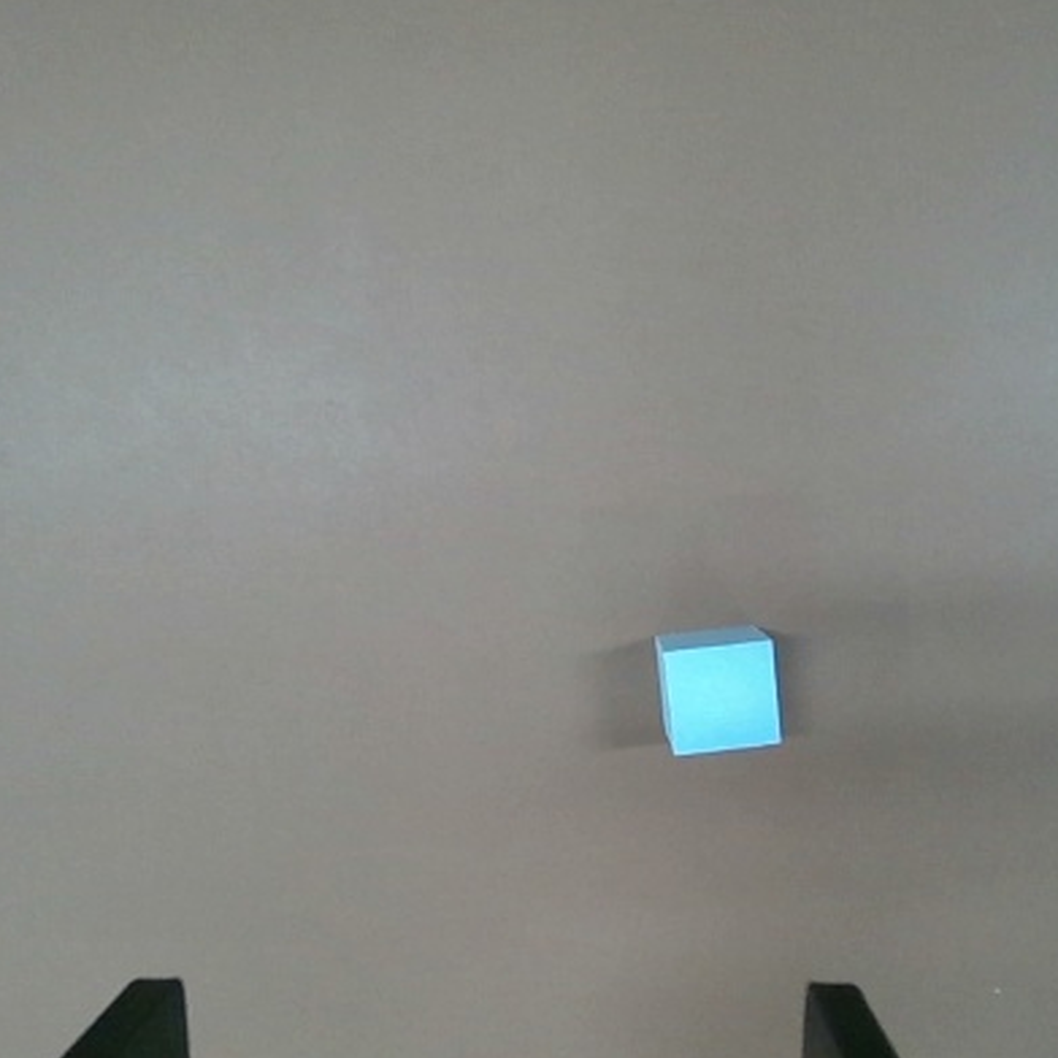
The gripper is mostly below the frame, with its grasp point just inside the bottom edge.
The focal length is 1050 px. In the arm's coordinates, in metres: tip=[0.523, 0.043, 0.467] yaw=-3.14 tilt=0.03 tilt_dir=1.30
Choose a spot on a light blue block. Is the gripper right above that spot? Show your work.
Light blue block: pixel (718, 675)
Going straight down, the gripper lands at: (551, 656)
Offset right in the picture ≈ 0.092 m
Offset up in the picture ≈ -0.005 m
Picture right, in the arm's axes = (cos(yaw), sin(yaw)) = (cos(-3.14), sin(-3.14)) = (-1.000, -0.002)
Picture up, in the arm's axes = (-sin(yaw), cos(yaw)) = (0.002, -1.000)
Move = offset right * picture right + offset up * picture up = 0.092 * (-1.000, -0.002) + (-0.005) * (0.002, -1.000) = (-0.092, 0.005) m
Goal = tip + move = (0.523, 0.043) + (-0.092, 0.005) = (0.431, 0.048) m
Distance to move = sqrt((-0.092)^2 + 0.005^2) = 0.092 m
Lined up (within 0.02 m)? 0.092 >= 0.02, so no
